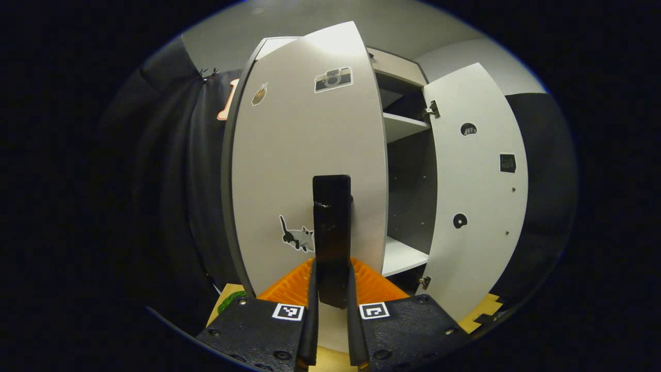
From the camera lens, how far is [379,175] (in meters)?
0.147

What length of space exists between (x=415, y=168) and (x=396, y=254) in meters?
0.318

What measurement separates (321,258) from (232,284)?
2.862 feet

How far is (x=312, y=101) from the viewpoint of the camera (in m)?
0.170

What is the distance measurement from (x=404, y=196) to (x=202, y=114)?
1004 millimetres

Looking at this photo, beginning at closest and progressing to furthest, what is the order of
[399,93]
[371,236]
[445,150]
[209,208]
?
[371,236], [445,150], [399,93], [209,208]

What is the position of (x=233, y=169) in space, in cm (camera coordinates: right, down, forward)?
(-16.1, -3.6, 23.8)

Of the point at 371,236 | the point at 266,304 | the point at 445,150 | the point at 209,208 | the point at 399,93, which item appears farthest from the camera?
the point at 209,208

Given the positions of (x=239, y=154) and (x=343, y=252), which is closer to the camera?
(x=343, y=252)

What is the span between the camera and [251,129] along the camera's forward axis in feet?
0.717

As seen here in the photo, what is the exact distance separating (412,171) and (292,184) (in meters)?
0.438

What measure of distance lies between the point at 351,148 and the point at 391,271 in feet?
1.252

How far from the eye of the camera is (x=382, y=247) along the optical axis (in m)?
0.145

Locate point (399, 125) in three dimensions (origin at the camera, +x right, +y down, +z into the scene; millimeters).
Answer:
(192, -197, 396)

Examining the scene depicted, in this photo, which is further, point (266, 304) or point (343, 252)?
point (343, 252)

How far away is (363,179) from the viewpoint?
151mm

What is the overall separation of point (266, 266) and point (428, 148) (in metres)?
0.500

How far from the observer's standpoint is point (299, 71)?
7.00 inches

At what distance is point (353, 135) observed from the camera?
0.155 meters

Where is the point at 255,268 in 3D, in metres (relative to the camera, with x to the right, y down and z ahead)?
(-0.130, 0.158, 0.234)

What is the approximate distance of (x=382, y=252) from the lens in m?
0.145

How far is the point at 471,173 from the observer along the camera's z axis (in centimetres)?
25.9

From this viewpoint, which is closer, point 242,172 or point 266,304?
point 266,304
